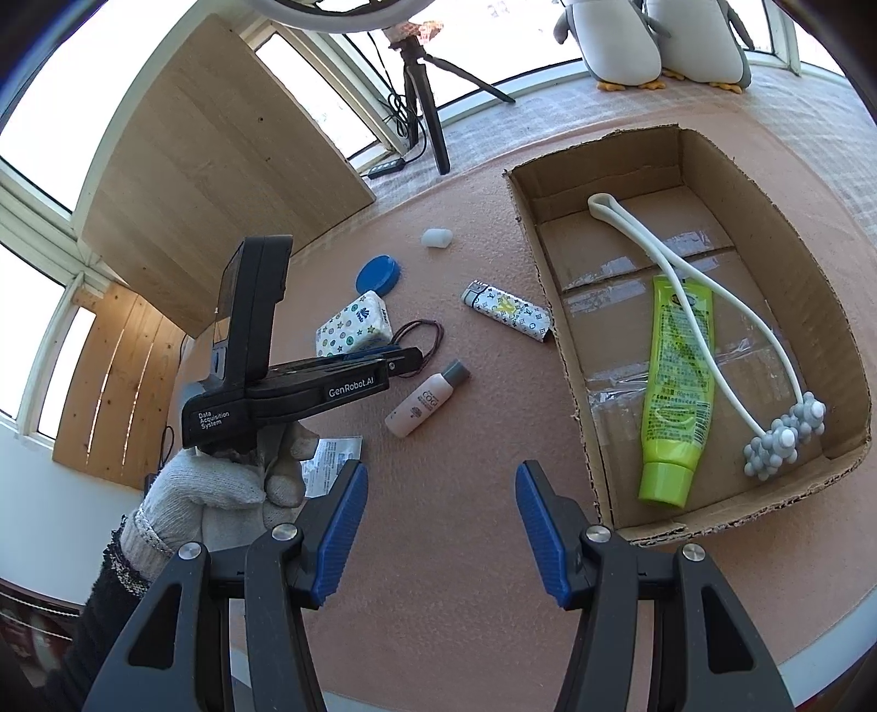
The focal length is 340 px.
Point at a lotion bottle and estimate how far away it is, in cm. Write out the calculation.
Pixel: (437, 389)
Endpoints: (391, 431), (463, 364)
Apparent span = sqrt((463 - 391)^2 + (431 - 364)^2) = 98 px
Actual span: about 7.2 cm
Distance = focal length * actual span / apparent span = 340 * 7.2 / 98 = 25.0 cm
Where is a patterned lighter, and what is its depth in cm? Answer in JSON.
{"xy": [525, 317], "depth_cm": 22.7}
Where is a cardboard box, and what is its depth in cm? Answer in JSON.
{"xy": [683, 189], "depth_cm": 19.6}
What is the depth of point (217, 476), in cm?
15.1
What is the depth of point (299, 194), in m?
0.394
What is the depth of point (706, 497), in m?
0.133
